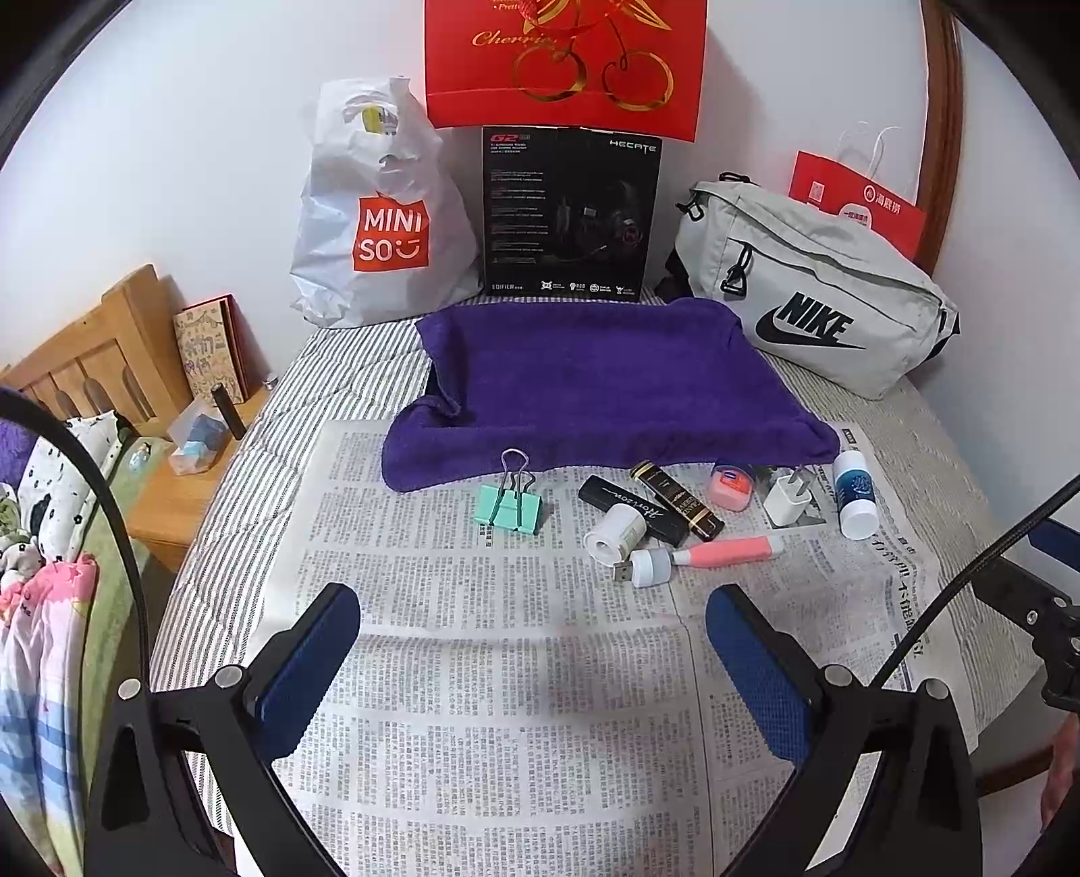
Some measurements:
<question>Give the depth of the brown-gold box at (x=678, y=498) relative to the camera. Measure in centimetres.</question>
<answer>28.6 cm</answer>
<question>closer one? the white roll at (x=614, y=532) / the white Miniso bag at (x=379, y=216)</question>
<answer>The white roll</answer>
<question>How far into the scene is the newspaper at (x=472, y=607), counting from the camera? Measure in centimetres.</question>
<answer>23.7 cm</answer>
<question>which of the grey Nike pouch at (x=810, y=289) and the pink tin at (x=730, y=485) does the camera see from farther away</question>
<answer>The grey Nike pouch</answer>
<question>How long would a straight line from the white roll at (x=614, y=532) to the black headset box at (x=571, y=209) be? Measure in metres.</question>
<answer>0.397 m</answer>
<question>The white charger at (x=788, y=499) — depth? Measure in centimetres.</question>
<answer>26.6 cm</answer>
